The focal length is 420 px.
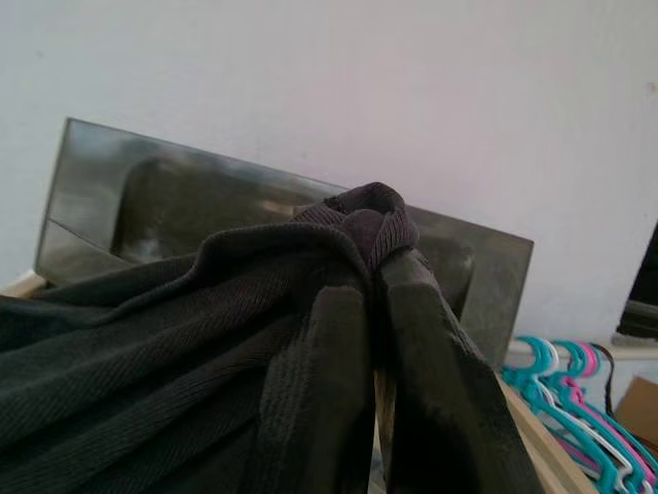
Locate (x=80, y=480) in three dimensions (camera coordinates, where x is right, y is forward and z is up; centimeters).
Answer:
(-4.5, 7.5, -4.3)

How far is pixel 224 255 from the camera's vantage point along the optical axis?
0.314 ft

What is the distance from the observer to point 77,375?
0.261ft

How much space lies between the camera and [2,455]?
76 millimetres

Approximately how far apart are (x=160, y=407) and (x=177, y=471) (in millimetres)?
13

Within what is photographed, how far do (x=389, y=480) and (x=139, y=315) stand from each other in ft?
0.219

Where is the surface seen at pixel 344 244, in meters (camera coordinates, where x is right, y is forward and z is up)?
(0.003, 0.085, 0.000)

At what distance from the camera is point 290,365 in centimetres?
6.0

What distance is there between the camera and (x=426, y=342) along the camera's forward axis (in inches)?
2.37

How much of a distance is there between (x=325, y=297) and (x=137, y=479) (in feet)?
0.170

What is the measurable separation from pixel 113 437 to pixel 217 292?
0.111 ft

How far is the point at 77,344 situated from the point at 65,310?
0.079ft

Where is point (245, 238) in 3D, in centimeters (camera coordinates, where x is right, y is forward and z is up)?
(-1.9, 9.3, 0.1)

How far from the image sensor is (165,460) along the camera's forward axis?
81mm

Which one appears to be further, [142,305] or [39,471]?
[142,305]

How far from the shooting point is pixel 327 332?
0.205 feet

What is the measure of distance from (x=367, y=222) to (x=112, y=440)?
0.066 metres

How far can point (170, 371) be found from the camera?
0.087 meters

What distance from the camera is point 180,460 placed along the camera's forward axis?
81 millimetres
